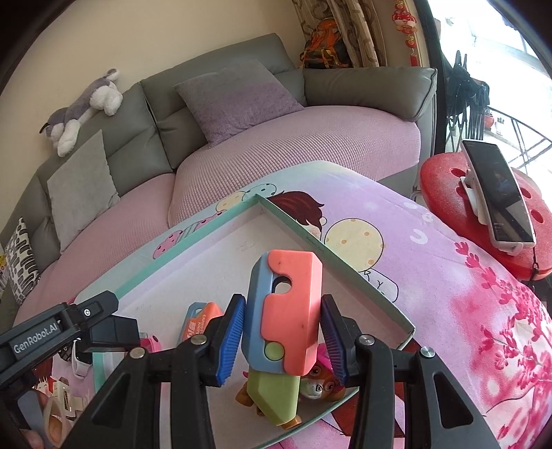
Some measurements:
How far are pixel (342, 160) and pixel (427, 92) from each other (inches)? 18.9 inches.
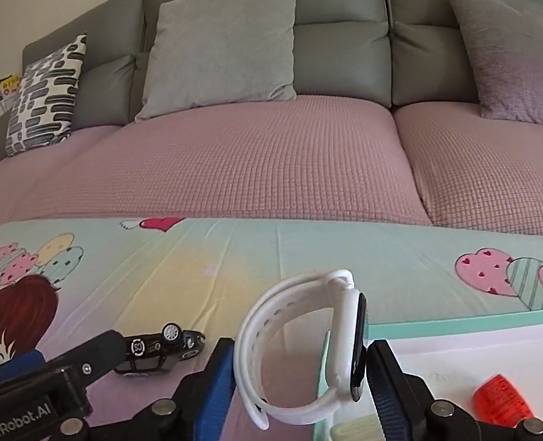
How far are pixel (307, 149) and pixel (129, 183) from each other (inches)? 10.9 inches.
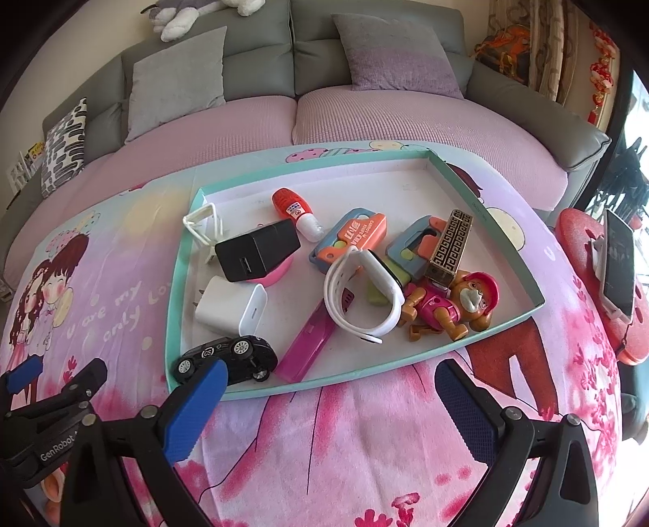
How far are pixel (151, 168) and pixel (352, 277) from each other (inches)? 19.9 inches.
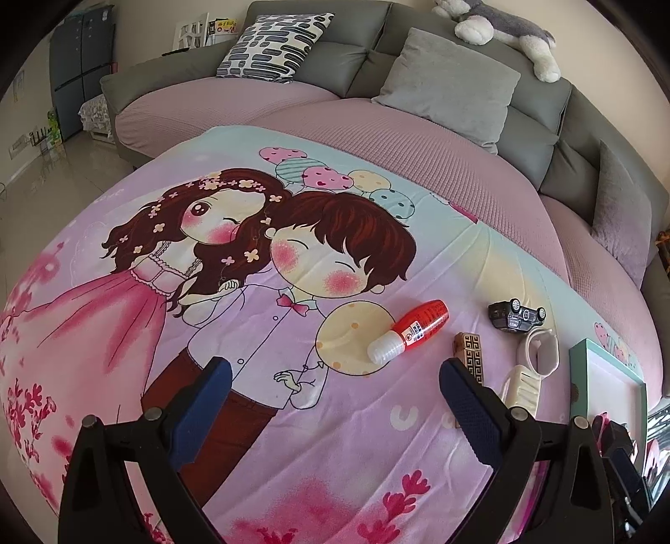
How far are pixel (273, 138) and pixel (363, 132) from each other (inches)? 7.8 inches.
